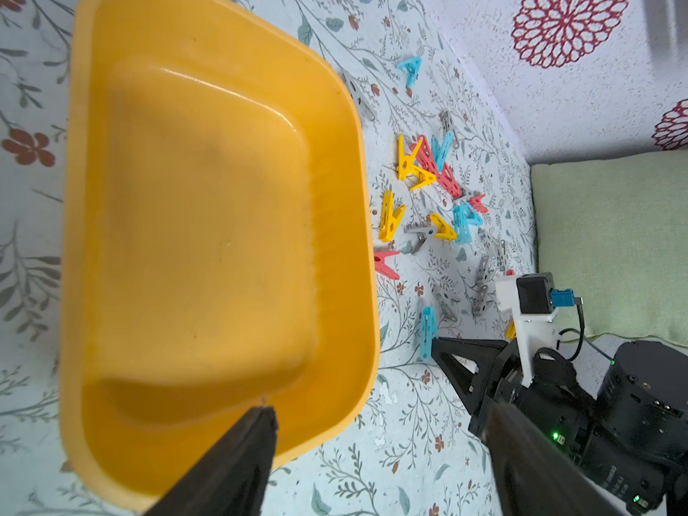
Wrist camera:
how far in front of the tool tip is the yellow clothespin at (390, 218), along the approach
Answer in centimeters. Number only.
25.4
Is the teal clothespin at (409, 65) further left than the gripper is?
nope
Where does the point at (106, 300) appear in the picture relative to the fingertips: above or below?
above
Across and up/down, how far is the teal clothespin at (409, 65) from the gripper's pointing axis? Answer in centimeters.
2.9 to the right and 10.8 up
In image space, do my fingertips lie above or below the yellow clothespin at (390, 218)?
below
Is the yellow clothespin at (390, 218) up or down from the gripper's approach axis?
down
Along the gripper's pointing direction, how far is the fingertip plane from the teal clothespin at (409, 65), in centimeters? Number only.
42.3
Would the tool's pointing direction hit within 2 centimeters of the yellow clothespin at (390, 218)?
nope
